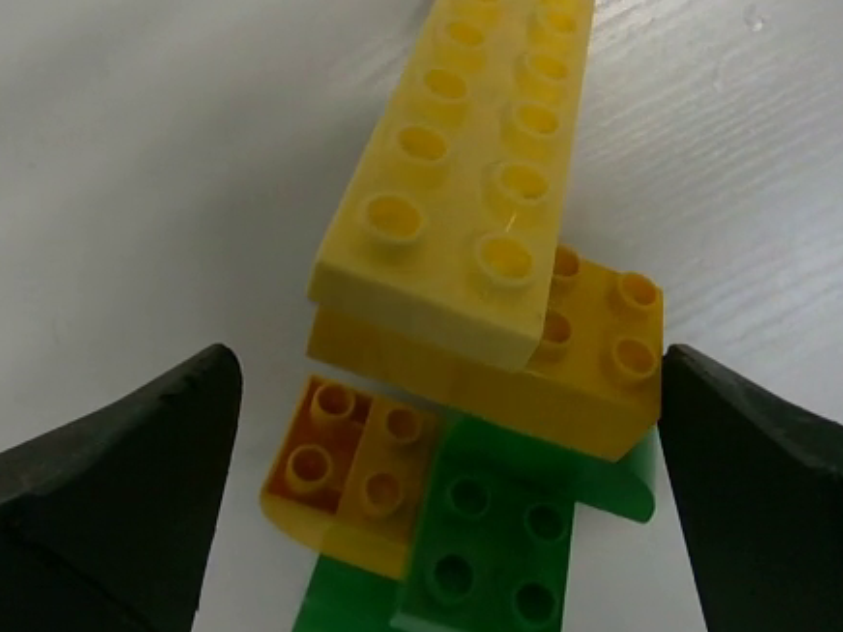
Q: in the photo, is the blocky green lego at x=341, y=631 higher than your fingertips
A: No.
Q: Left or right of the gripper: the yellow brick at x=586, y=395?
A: Right, I think.
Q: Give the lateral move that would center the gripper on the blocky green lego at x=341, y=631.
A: 2.2 centimeters to the left.
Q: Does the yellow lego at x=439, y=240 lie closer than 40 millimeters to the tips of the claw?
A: no
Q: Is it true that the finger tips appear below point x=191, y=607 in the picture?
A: No.
